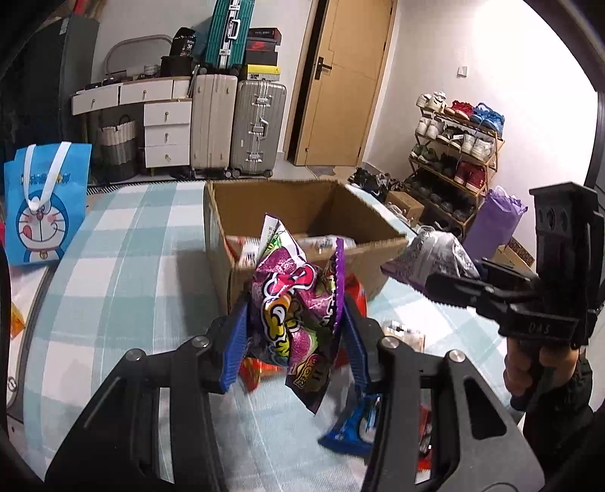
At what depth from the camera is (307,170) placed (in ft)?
8.506

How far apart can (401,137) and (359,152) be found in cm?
66.9

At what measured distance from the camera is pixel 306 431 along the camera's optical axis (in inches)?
7.86

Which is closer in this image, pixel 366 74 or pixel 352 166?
pixel 366 74

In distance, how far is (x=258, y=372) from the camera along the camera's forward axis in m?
0.228

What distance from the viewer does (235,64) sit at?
1.560 m

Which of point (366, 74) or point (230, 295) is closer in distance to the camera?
point (230, 295)

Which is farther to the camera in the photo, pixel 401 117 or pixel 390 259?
pixel 401 117

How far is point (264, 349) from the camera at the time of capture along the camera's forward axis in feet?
0.343

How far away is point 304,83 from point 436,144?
1.545 meters

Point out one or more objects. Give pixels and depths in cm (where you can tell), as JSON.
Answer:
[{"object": "blue cartoon tote bag", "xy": [44, 204]}, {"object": "crinkled purple snack packet", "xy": [299, 314], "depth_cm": 10.1}]

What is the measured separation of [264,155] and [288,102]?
2.513 feet

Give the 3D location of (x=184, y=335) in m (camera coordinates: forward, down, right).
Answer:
(0.275, 0.133, -0.152)

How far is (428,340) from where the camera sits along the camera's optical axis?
0.328m

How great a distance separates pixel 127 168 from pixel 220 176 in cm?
96.4

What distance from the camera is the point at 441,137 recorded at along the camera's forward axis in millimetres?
1604

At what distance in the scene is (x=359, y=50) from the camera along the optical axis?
2004 millimetres

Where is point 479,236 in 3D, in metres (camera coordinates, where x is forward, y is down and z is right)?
(1.457, -0.011, 1.487)
